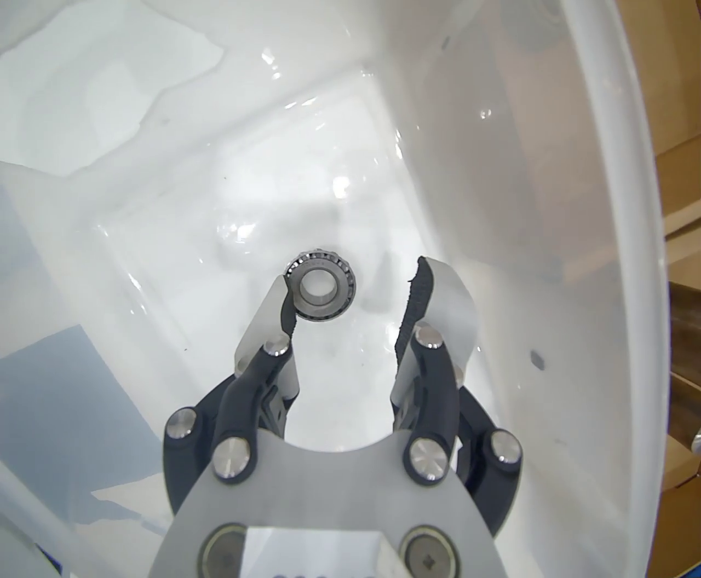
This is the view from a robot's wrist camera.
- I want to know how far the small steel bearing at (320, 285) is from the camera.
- ~12.9 centimeters.
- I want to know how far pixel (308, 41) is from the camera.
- ~11.9 centimeters.
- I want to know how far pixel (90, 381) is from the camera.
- ~15.6 centimeters.
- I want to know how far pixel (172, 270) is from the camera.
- ~14.4 centimeters.
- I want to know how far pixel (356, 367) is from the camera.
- ~16.5 centimeters.
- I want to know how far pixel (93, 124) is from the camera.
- ~12.4 centimeters.
